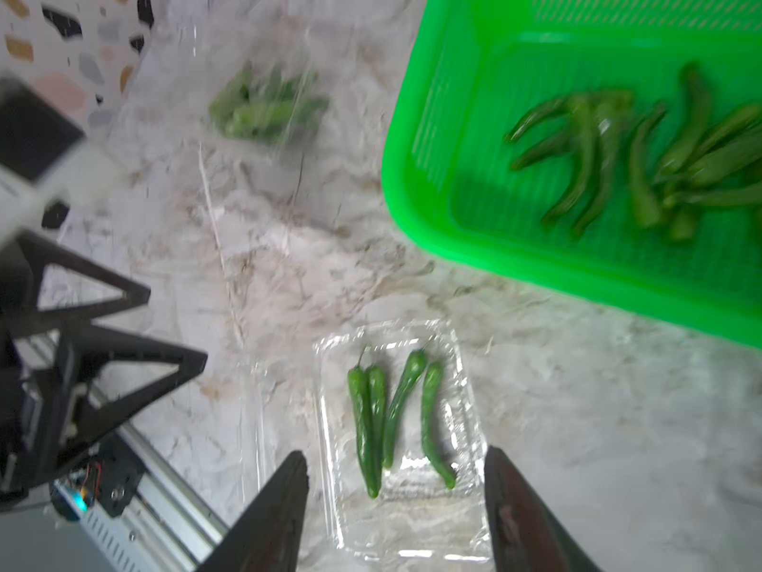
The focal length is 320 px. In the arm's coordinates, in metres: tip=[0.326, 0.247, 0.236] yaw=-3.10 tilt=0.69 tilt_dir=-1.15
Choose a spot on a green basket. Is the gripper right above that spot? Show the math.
Green basket: at (499, 54)
Spot straight below the gripper: (464, 382)
Error right in the image ≈ 0.043 m
Error up in the image ≈ 0.295 m
Image right, in the arm's axes = (cos(yaw), sin(yaw)) = (cos(-3.10), sin(-3.10)) = (-0.999, -0.042)
Image up, in the arm's axes = (-sin(yaw), cos(yaw)) = (0.042, -0.999)
Move = error right × image right + error up × image up = 0.043 × (-0.999, -0.042) + 0.295 × (0.042, -0.999) = (-0.031, -0.297) m
Goal = tip + move = (0.326, 0.247) + (-0.031, -0.297) = (0.295, -0.050) m
Length of the move = √((-0.031)² + (-0.297)²) = 0.299 m
Lined up (within 0.02 m)? 0.299 ≥ 0.02, so no
